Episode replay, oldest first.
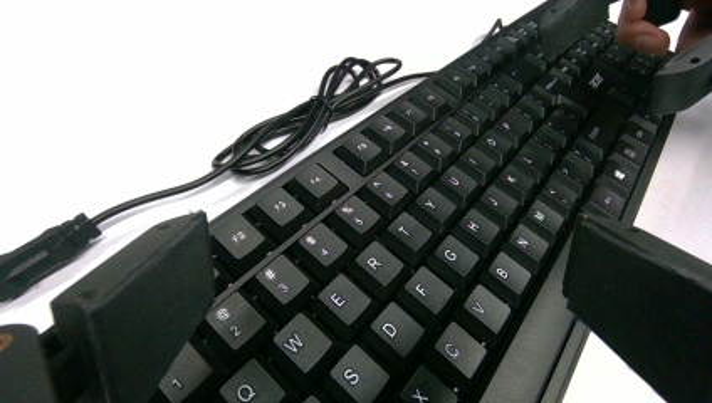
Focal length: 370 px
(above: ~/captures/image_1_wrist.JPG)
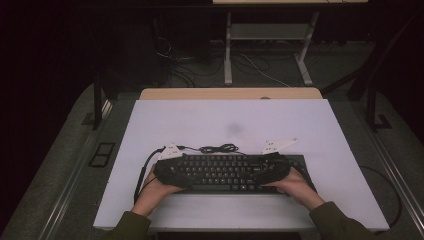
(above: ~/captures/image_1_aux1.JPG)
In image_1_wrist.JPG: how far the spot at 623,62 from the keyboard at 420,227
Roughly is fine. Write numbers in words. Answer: ten inches
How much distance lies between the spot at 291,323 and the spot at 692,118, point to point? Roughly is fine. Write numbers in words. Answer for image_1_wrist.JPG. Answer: twelve inches
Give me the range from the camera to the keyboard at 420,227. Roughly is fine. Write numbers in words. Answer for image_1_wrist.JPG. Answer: six inches
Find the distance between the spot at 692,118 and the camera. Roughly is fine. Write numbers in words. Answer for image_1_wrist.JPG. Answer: ten inches
